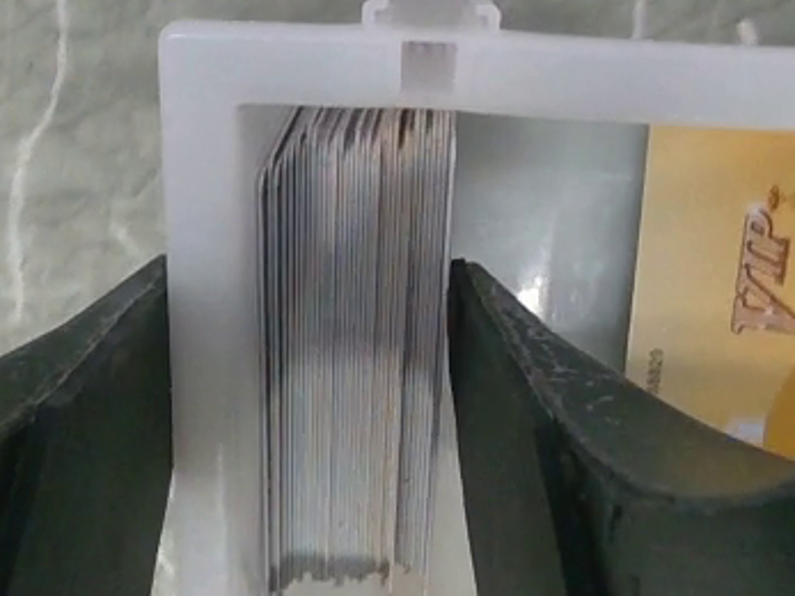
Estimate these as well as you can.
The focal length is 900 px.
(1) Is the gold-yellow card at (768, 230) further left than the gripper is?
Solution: No
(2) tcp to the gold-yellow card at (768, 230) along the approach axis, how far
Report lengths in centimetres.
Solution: Roughly 3.0 centimetres ahead of the tips.
